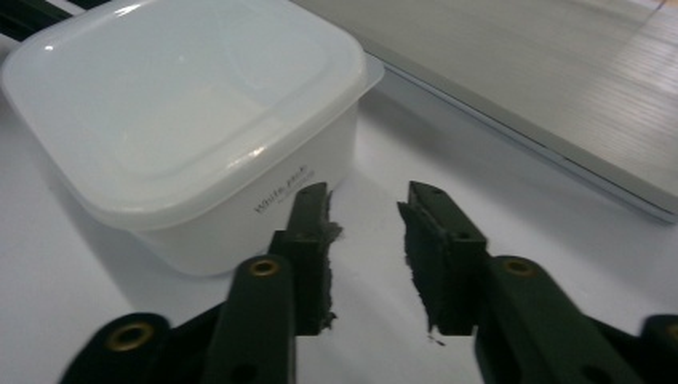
(1) Report the depth value at the surface at (x=427, y=168). I need it in cm.
Solution: 18.4
(2) Between the surface at (x=458, y=108) and the surface at (x=35, y=296), which is further from where the shot was taken?
Solution: surface at (x=458, y=108)
(3) Checking: how far is the surface at (x=346, y=157) from my camera right now (cm)?
Solution: 16.8
(4) What distance is there between the surface at (x=597, y=264) and the surface at (x=35, y=296) (cm)?
Solution: 24.7
(5) what depth is the surface at (x=653, y=215) at
I need it in cm.
Solution: 16.3
(6) Is the surface at (x=562, y=220) less than 8.2 cm out from the lens? Answer yes or no.
Solution: no
